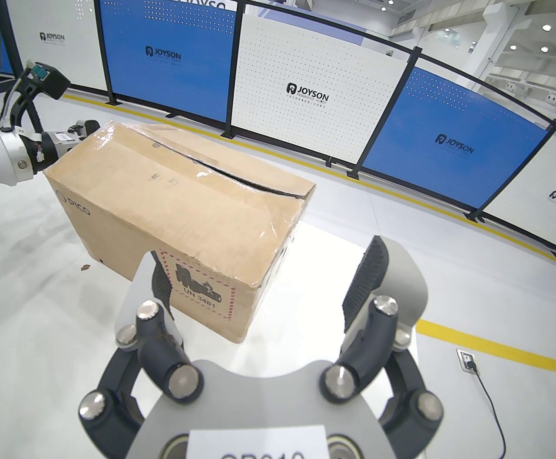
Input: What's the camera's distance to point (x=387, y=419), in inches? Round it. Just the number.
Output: 3
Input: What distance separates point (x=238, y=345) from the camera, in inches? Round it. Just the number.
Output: 12
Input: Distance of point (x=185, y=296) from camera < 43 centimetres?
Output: Yes.
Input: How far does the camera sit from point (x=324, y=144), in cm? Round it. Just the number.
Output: 220
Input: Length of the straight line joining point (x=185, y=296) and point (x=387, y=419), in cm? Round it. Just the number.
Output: 27
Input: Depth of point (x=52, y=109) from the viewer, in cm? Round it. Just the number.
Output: 192
